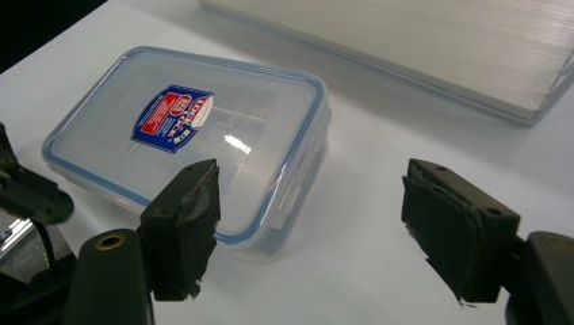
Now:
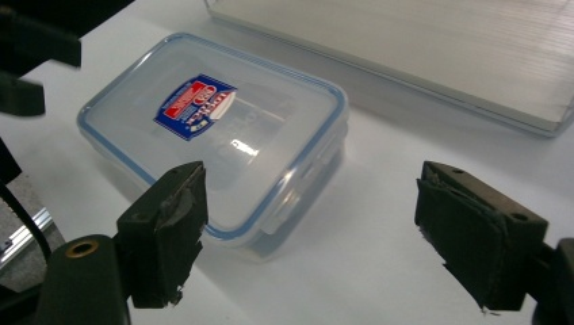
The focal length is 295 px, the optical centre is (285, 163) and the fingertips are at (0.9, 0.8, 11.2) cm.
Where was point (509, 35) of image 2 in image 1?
[494, 24]
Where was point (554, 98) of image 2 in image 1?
[533, 86]
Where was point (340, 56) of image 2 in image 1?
[324, 45]
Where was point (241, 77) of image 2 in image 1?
[215, 82]
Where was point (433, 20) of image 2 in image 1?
[421, 9]
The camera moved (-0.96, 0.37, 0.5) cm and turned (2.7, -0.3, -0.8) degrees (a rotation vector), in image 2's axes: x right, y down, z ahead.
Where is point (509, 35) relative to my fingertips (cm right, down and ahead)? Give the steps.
Match in image 1: (494, 24)
Lens distortion: small
Without the rotation = (494, 24) rotated by (-2.7, 0.3, 0.8) degrees = (494, 43)
Shift in x = 494 − 509 = -15 px
Pixels from centre = 494 − 285 = 209 px
Depth = (focal length × move right − pixels from centre × move ahead) / shift = (295 × (-0.96) − 209 × 0.5) / (-15) = (-283.2 − 104.5) / (-15) = -387.7 / (-15) = 25.8 cm
Right of the camera ≈ 19.8 cm
Down from the camera ≈ -11.3 cm
From the fingertips = (right, down, depth) − fingertips = (19.8, -11.3, 25.8) − (0.9, 0.8, 11.2) = (18.9, -12.1, 14.6) cm
Would the fingertips close on that exact spot? no
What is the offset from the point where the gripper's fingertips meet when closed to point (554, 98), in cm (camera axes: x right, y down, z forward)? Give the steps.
Match in image 1: (533, 86)
Lens distortion: small
Without the rotation = (533, 86) rotated by (-2.7, 0.3, 0.8) degrees = (534, 104)
Shift in x = 534 − 554 = -20 px
Pixels from centre = 534 − 285 = 249 px
Depth = (focal length × move right − pixels from centre × move ahead) / shift = (295 × (-0.96) − 249 × 0.5) / (-20) = (-283.2 − 124.5) / (-20) = -407.7 / (-20) = 20.4 cm
Right of the camera ≈ 18.8 cm
Down from the camera ≈ -4.5 cm
From the fingertips = (right, down, depth) − fingertips = (18.8, -4.5, 20.4) − (0.9, 0.8, 11.2) = (17.9, -5.3, 9.2) cm
Would the fingertips close on that exact spot? no
